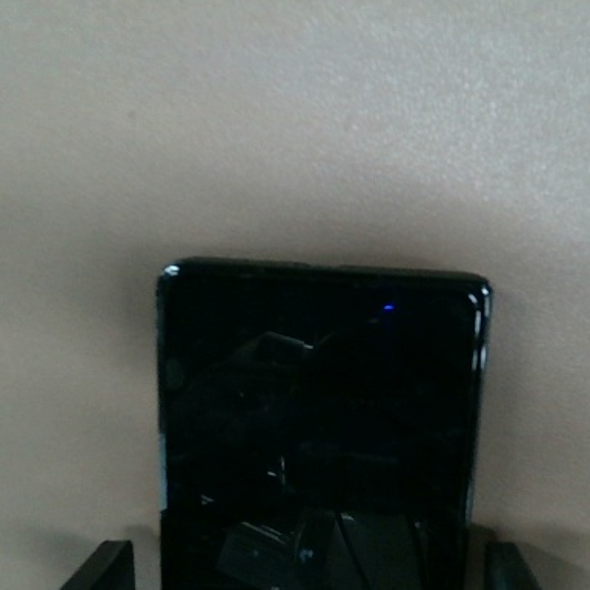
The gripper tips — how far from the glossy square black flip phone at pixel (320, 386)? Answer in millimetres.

63 mm

